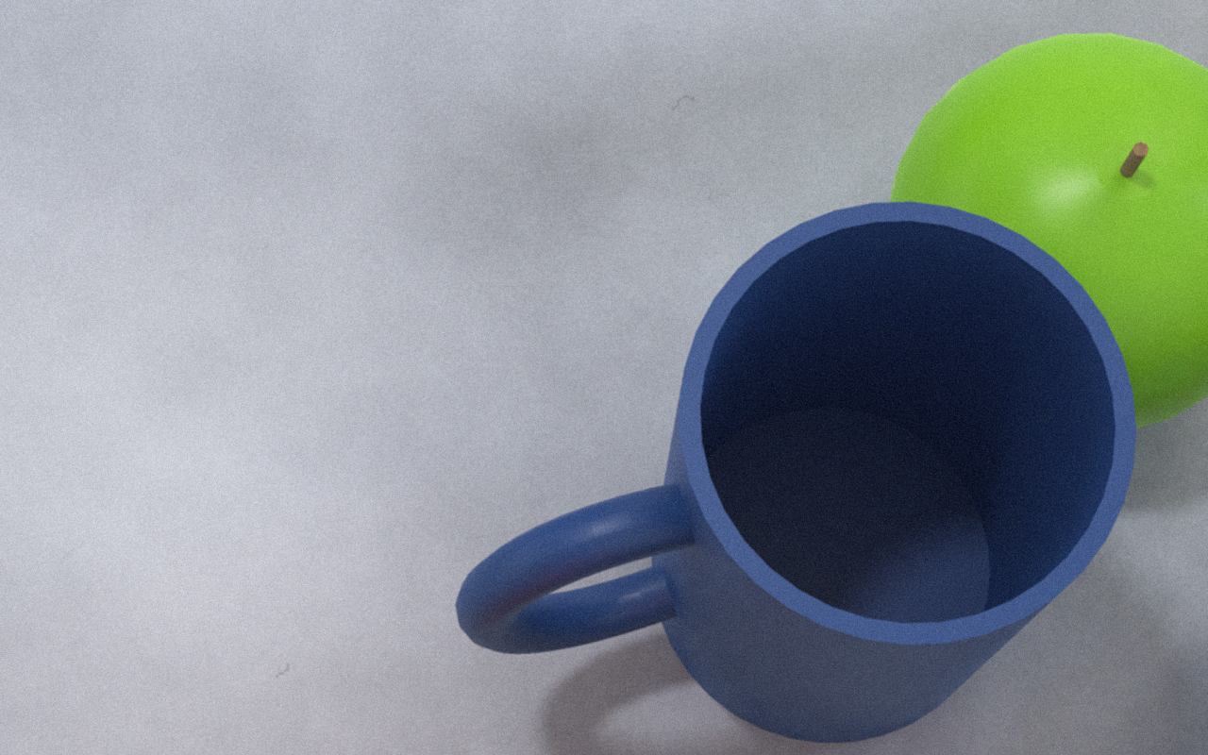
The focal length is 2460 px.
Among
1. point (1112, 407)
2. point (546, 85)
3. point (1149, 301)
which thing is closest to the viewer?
point (1112, 407)

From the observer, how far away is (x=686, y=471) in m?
0.352

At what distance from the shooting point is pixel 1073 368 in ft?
1.218

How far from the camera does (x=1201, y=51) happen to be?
49.0 centimetres

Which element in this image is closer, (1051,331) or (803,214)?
(1051,331)

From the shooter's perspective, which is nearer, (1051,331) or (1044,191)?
(1051,331)

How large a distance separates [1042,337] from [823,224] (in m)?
0.042

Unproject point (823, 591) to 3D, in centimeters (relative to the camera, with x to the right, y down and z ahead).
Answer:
(4.1, 4.0, 45.6)

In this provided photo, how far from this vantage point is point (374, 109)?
48.4 centimetres

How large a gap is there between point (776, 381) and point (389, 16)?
115mm

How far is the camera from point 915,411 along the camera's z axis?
0.452m

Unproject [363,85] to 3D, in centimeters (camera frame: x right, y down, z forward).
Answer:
(-4.7, -5.8, 48.5)

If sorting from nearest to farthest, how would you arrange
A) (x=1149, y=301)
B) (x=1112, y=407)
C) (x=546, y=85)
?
(x=1112, y=407) → (x=1149, y=301) → (x=546, y=85)

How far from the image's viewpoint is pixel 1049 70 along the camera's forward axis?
0.424m

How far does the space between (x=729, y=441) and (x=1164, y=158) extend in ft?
0.326

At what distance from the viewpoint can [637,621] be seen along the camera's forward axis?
428mm

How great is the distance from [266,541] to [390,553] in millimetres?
23

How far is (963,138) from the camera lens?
0.424 metres

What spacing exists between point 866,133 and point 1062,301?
130 millimetres

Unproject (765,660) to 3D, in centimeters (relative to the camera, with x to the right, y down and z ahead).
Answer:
(2.6, 4.5, 38.9)

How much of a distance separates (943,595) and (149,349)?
0.157 meters

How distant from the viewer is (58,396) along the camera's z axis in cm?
46.7
